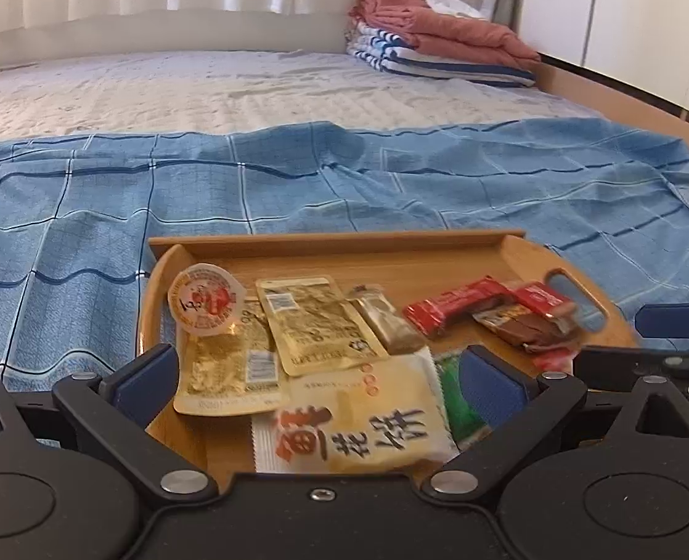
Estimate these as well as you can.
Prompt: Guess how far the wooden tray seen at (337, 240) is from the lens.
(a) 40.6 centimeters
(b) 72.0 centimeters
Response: a

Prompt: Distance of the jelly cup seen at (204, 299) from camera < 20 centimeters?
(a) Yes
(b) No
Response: b

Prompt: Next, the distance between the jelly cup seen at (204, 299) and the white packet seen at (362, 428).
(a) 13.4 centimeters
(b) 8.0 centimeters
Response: a

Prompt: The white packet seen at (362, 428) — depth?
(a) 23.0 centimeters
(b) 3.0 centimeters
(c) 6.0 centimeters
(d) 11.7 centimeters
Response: a

